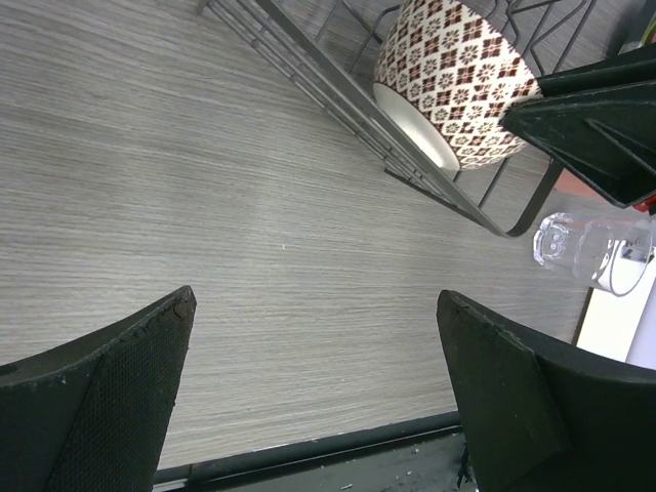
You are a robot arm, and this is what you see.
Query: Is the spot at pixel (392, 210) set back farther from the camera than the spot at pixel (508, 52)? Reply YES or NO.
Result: YES
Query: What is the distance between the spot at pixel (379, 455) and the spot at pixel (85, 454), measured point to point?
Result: Roughly 39.2 centimetres
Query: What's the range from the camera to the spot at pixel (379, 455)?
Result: Roughly 41.5 centimetres
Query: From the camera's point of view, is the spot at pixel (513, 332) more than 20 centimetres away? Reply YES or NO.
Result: NO
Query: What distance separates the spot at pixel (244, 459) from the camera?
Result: Roughly 33.3 centimetres
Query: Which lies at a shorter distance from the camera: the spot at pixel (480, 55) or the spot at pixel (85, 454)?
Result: The spot at pixel (85, 454)
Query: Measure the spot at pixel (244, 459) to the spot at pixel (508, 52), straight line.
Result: Roughly 34.3 centimetres
